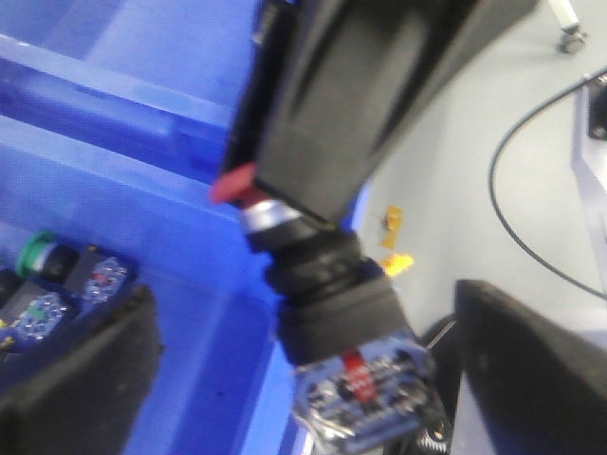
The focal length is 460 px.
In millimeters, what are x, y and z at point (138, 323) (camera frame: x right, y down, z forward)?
(-33, 23, 93)

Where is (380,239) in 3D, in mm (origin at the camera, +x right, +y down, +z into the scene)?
(212, 92, 1289)

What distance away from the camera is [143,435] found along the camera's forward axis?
1.109 ft

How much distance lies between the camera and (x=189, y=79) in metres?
0.472

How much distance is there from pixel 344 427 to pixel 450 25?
9.9 centimetres

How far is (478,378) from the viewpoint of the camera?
3.76 inches

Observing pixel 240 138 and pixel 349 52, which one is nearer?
pixel 349 52

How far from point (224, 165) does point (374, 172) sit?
39 mm

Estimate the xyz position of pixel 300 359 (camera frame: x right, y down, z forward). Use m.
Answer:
(-0.001, 0.038, 0.115)

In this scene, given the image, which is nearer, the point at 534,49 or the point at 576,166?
the point at 576,166

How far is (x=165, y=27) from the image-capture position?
0.494m

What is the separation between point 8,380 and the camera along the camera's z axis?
0.218ft

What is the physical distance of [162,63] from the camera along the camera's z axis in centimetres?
47.5

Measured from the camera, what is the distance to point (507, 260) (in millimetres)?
1253

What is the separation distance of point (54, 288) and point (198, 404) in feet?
0.451

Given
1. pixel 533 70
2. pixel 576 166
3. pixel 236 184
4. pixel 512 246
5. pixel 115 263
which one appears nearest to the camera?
pixel 236 184

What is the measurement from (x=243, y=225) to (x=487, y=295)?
57mm

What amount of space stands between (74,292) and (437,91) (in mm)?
320

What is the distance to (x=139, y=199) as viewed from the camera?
0.255 m

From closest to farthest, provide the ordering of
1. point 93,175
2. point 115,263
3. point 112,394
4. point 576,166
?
point 112,394 < point 93,175 < point 115,263 < point 576,166

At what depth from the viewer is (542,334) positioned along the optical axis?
0.077 meters

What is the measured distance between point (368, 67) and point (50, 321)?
321mm

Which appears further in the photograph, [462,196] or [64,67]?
[462,196]
